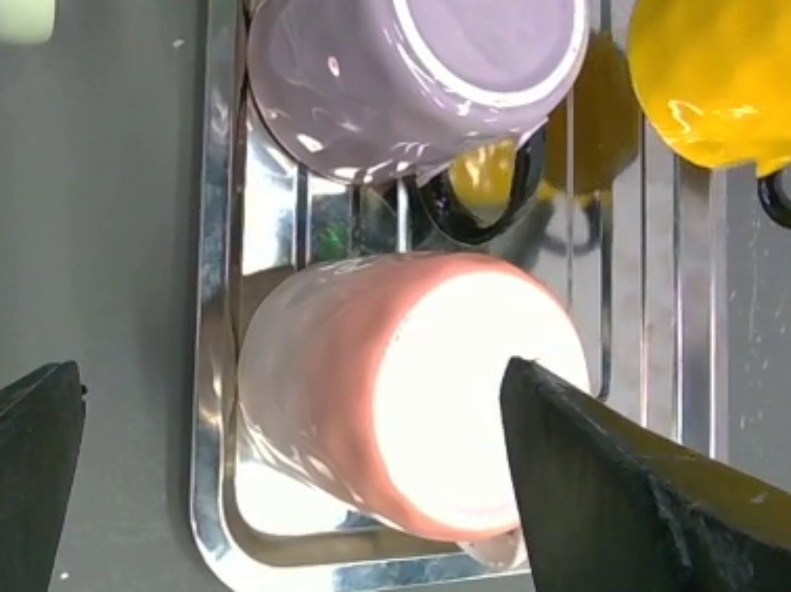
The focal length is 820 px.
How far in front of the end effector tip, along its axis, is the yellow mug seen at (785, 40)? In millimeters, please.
Around 152 millimetres.
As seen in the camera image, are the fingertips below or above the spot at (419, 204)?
Below.
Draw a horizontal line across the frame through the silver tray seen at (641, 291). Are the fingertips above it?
No.
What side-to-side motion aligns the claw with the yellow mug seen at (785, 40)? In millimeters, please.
Right by 164 millimetres.
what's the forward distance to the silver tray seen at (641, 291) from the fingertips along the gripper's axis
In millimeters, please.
Around 156 millimetres.
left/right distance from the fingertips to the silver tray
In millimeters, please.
Right by 162 millimetres.
